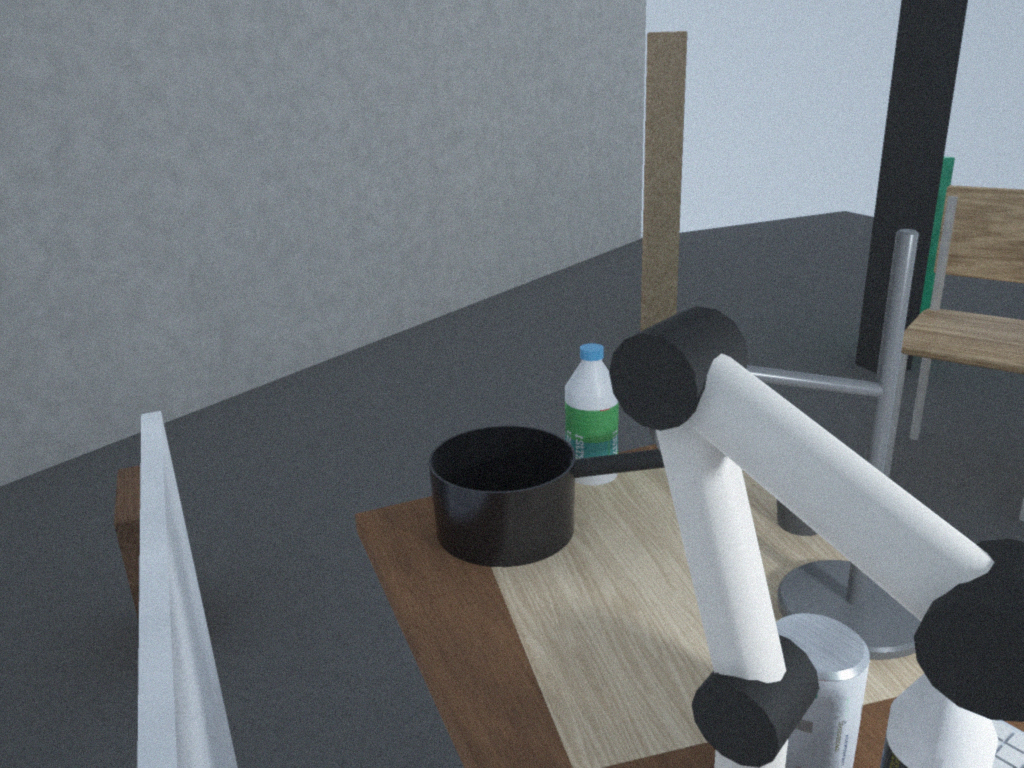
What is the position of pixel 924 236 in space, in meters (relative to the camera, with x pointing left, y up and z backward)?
(-1.589, 0.568, -3.169)

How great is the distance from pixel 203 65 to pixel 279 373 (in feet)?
4.13

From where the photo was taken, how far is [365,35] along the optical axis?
3575 mm

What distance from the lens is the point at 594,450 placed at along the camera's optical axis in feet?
3.46

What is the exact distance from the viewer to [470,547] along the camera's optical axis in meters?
0.91

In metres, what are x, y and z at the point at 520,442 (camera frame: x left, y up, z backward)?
(-0.011, -0.073, -1.031)

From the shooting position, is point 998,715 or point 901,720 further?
point 901,720

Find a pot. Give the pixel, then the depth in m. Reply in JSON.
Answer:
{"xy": [518, 513], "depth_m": 0.884}

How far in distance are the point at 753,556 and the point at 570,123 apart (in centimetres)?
475.1

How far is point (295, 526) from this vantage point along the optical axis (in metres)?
2.44

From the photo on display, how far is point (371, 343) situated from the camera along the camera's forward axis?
13.015 ft

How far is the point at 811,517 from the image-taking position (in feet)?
1.35

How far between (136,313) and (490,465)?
2399 mm

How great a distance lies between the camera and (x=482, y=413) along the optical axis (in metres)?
3.15

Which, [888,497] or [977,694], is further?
[888,497]

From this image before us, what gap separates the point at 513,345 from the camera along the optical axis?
386.3cm

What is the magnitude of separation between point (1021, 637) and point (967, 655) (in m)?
0.03

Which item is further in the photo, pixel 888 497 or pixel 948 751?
pixel 948 751
